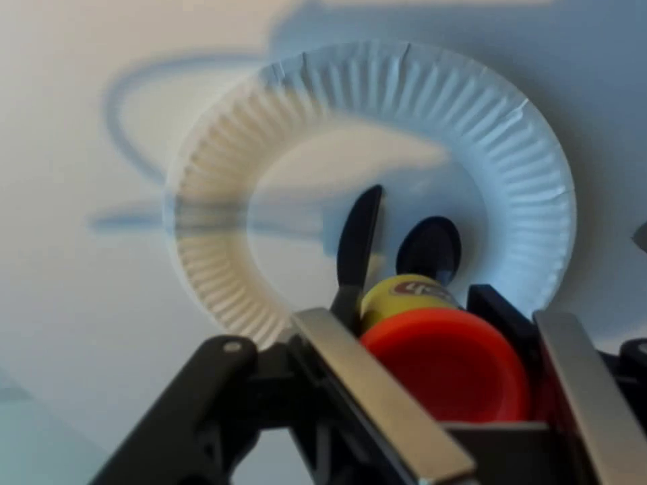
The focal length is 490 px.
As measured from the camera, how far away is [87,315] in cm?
35.8

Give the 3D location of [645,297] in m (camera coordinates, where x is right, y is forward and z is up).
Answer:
(0.192, 0.295, -0.033)

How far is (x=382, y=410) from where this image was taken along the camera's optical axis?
8.7cm

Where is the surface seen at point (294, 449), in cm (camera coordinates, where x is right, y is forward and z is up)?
(-2.5, 43.1, -18.1)

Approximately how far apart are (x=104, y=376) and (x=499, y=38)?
1.206ft

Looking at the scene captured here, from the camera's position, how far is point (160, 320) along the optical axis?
1.157 ft

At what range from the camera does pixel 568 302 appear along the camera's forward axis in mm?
304

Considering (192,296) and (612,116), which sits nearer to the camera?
(612,116)

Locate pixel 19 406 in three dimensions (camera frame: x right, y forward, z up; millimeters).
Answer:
(-604, 983, -326)

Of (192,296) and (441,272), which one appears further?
(192,296)

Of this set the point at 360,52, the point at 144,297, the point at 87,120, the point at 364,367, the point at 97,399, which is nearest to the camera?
the point at 364,367

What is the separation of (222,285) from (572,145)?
21.0 cm

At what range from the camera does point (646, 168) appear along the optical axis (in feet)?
0.817

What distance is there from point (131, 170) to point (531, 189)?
0.218 meters

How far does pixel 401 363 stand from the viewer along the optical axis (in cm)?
13.2

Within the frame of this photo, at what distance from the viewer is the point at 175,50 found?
24.0 cm

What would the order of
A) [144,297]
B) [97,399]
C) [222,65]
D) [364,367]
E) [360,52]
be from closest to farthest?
[364,367] → [360,52] → [222,65] → [144,297] → [97,399]

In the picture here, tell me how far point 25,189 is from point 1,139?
1.27 inches

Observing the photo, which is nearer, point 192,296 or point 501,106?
point 501,106

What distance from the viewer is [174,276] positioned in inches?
12.86

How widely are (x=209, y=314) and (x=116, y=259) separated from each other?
0.073 meters

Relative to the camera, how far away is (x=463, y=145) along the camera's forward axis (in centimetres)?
24.8
